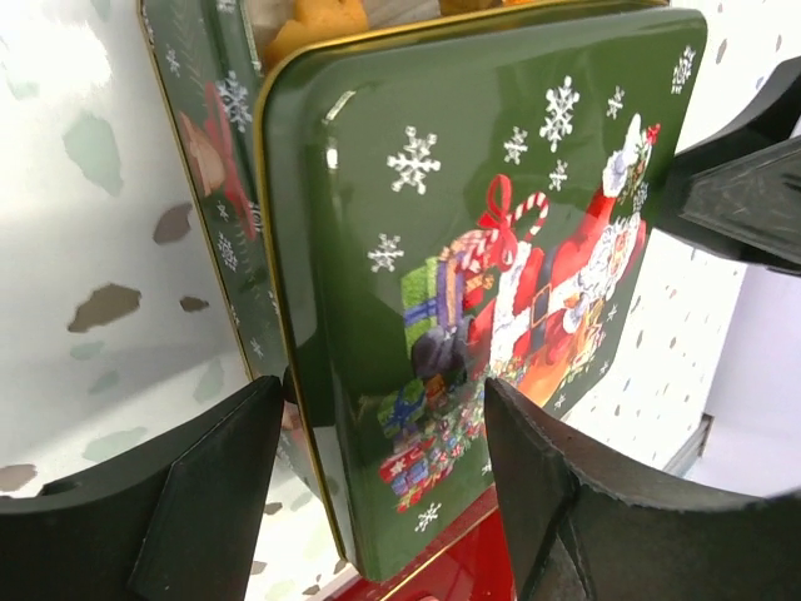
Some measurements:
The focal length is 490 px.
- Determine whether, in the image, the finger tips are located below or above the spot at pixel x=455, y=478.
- Above
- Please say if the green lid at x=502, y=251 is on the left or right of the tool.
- Right
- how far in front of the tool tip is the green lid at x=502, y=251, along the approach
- 1.6 centimeters
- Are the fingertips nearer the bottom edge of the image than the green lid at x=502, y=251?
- Yes
